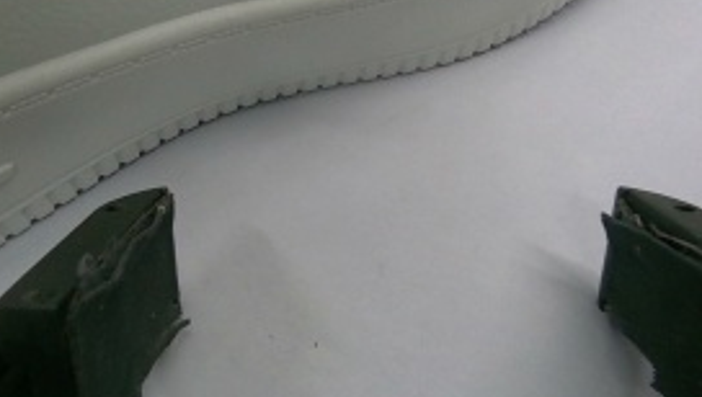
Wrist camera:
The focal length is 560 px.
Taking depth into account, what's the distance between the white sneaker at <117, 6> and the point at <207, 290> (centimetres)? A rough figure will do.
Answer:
5 cm
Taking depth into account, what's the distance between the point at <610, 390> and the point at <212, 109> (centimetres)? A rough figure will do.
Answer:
9 cm
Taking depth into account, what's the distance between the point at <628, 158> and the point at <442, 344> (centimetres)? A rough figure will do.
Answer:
6 cm
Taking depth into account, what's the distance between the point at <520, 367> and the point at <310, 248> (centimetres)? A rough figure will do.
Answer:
4 cm
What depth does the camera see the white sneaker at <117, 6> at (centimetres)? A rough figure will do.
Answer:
9 cm
